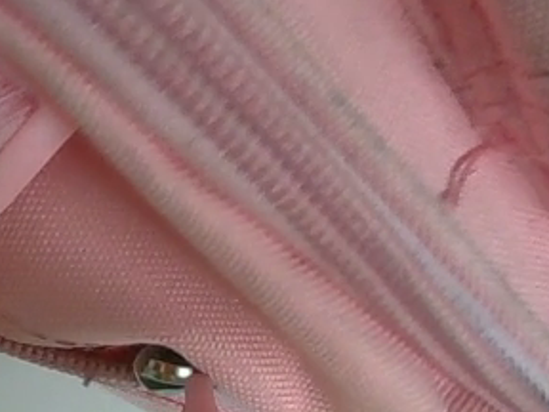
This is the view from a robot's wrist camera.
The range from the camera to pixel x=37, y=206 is 7 cm.
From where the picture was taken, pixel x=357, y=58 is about 8 cm away.
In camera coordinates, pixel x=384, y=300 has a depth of 8 cm.
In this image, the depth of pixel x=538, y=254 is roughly 9 cm.
